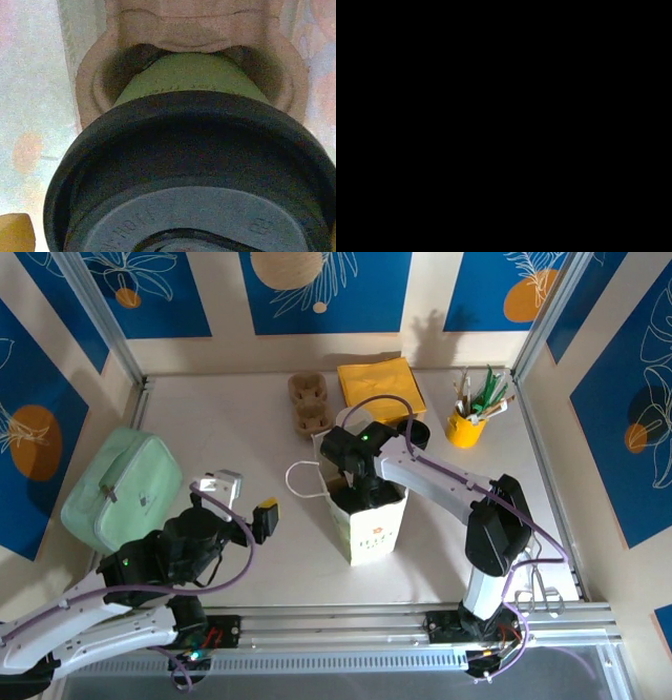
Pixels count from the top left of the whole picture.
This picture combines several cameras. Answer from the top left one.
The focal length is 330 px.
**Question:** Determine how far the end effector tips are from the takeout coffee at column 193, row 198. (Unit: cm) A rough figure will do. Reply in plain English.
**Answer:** The takeout coffee at column 193, row 198 sits 3 cm from the gripper's fingertips.

